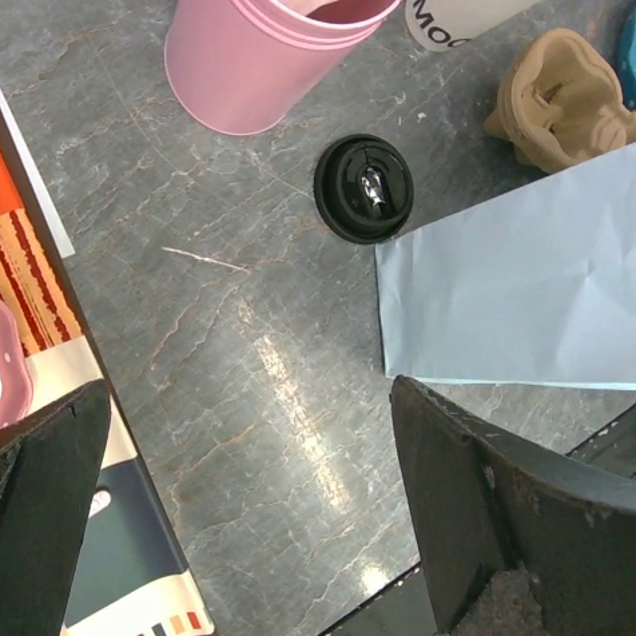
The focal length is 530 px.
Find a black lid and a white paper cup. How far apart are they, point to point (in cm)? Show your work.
Black lid: pixel (364, 181), depth ≈ 41.4 cm
White paper cup: pixel (441, 26), depth ≈ 42.0 cm
Gap in the image plane ≈ 14.4 cm
Depth gap = 42.0 − 41.4 = 0.6 cm
Straight-line distance = √(gap in the image plane² + depth gap²) = √(14.4² + 0.6²) = 14.4 cm
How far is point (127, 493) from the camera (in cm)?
37.0
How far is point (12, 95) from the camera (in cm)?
35.0
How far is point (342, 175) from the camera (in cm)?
40.9
